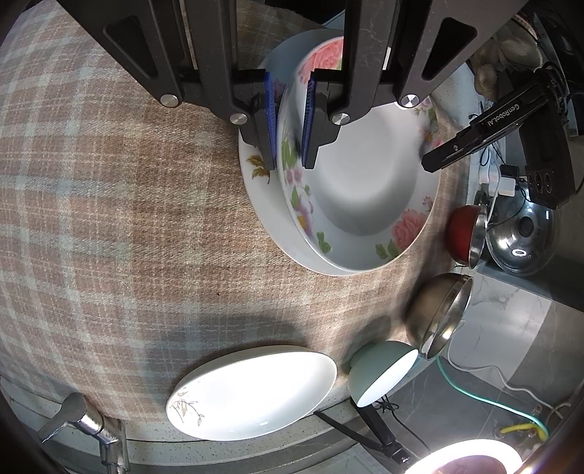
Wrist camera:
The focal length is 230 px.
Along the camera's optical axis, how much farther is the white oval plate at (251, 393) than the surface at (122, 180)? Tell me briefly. 0.079 metres, approximately.
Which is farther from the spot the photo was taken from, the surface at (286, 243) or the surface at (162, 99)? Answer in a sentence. The surface at (286, 243) is the more distant one.
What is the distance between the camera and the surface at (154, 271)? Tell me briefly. 0.129 metres from the camera.
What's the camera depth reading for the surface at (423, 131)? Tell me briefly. 0.177 metres from the camera.
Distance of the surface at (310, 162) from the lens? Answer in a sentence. It's 0.113 metres away.
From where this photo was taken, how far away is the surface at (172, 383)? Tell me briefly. Roughly 0.145 metres from the viewpoint.
